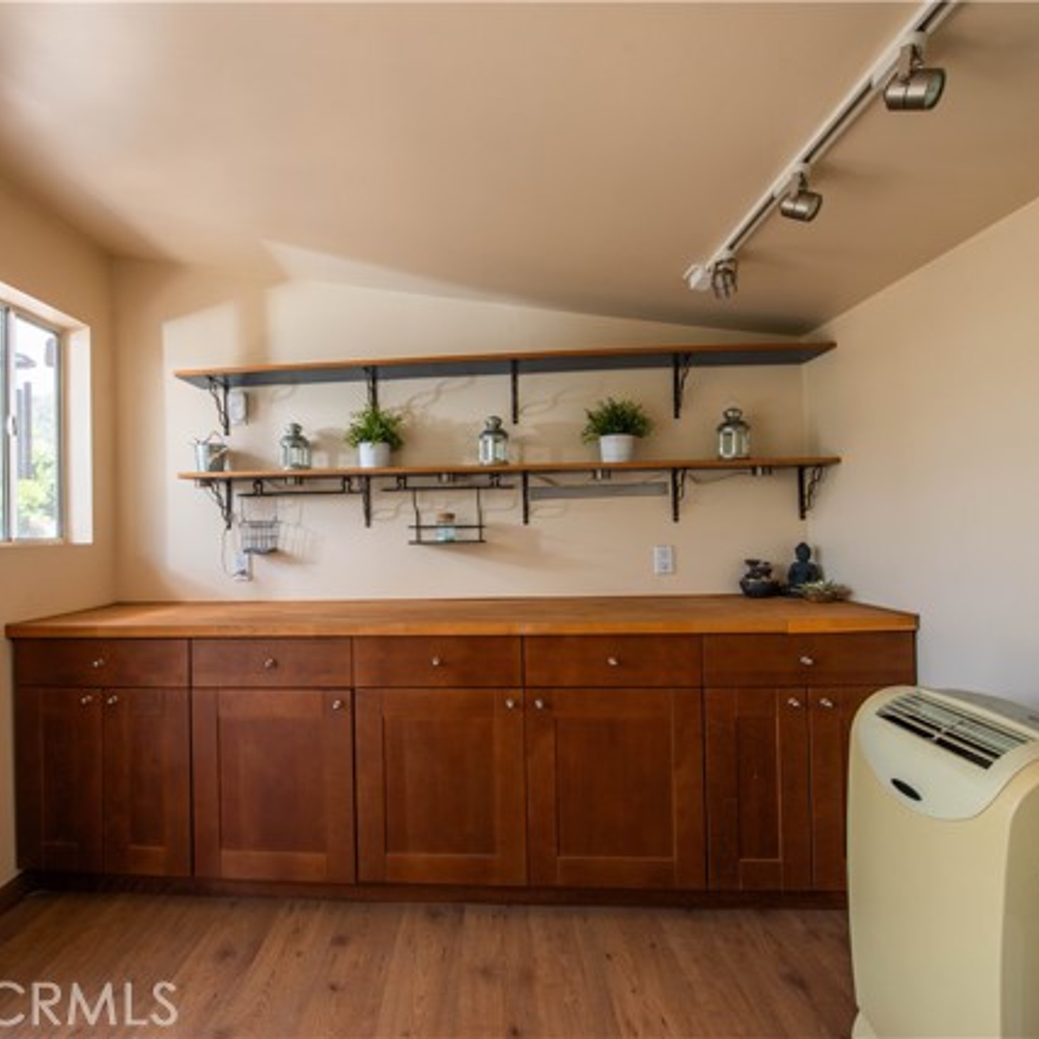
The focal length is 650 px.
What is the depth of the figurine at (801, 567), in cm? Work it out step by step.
Opposite edges: (800, 542), (799, 591)
Physical span: about 18.7 cm
Span in pixels = sqrt((800 - 799)^2 + (591 - 542)^2) = 49 px
Depth = focal length * physical span / span in pixels = 650 * 18.7 / 49 = 248.1 cm
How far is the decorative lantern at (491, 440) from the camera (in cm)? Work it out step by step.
Opposite edges: (493, 415), (492, 465)
Physical span: about 19.6 cm
Span in pixels = sqrt((493 - 492)^2 + (465 - 415)^2) = 50 px
Depth = focal length * physical span / span in pixels = 650 * 19.6 / 50 = 254.8 cm
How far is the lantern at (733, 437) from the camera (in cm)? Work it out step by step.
Opposite edges: (732, 406), (733, 460)
Physical span: about 20.3 cm
Span in pixels = sqrt((733 - 732)^2 + (460 - 406)^2) = 54 px
Depth = focal length * physical span / span in pixels = 650 * 20.3 / 54 = 244.4 cm
